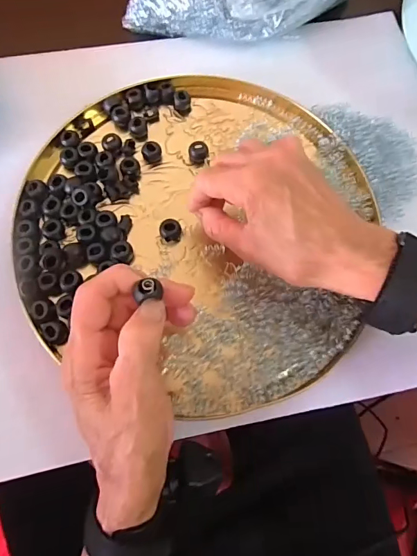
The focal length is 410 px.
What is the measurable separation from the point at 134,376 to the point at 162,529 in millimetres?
111

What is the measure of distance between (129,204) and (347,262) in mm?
191

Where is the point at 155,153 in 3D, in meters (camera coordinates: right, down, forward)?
(-0.047, -0.112, 0.352)

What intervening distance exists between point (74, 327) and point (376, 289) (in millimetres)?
175

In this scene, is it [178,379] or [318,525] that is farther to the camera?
[318,525]

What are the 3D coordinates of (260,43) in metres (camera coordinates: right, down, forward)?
(0.054, -0.249, 0.410)

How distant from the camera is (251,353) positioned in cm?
31.6

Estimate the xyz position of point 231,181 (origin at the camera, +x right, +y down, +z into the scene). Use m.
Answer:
(0.014, -0.063, 0.255)

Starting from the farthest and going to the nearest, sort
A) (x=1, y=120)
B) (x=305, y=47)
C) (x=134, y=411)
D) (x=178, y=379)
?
(x=305, y=47) → (x=1, y=120) → (x=178, y=379) → (x=134, y=411)

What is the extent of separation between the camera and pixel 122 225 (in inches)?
13.18

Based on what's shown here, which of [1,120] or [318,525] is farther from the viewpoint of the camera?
[318,525]

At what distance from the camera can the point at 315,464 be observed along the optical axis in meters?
0.447

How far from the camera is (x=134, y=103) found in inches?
14.42

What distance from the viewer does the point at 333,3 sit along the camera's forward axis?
40.5cm

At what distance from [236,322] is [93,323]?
0.394 feet

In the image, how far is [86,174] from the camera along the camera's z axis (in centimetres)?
33.9

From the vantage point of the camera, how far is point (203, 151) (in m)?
0.356

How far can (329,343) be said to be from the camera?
1.040ft

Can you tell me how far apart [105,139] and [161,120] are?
5.8cm

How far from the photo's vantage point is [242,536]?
51.0 centimetres

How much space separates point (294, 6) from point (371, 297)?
0.294 meters

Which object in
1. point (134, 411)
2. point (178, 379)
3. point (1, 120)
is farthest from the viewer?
point (1, 120)

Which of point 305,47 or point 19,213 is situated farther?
point 305,47
